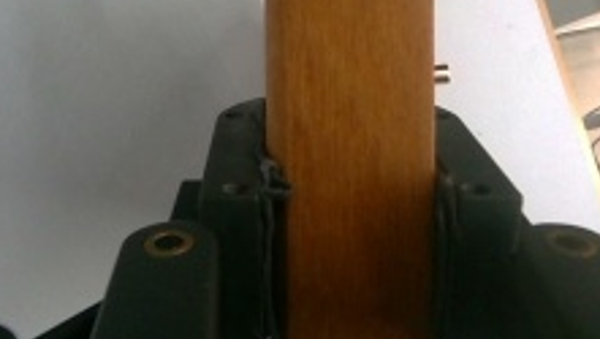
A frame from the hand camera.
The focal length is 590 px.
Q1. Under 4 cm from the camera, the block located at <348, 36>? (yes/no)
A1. No.

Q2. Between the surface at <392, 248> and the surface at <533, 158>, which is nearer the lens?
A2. The surface at <392, 248>.

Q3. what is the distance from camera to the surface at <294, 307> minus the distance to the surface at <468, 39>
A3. -28.2 cm.

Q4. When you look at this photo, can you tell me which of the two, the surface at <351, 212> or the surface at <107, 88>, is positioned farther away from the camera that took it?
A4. The surface at <107, 88>.

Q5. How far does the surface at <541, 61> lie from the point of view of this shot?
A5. 42.4 cm.

